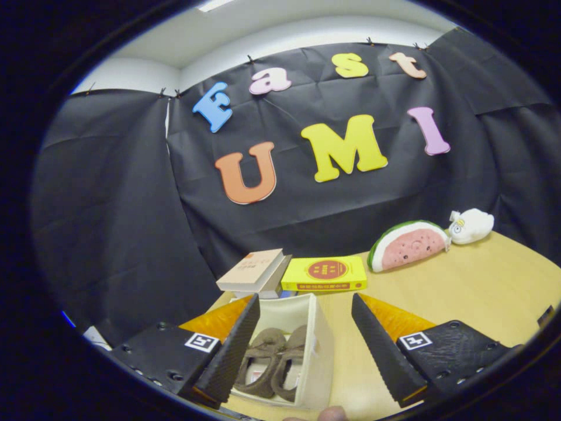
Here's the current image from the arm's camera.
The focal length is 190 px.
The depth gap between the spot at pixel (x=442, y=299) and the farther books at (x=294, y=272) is 30.6 cm.
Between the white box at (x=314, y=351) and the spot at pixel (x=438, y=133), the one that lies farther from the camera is the spot at pixel (x=438, y=133).
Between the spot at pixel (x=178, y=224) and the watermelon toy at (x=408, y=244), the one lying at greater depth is the spot at pixel (x=178, y=224).
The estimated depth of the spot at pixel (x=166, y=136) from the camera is 95.5 cm.
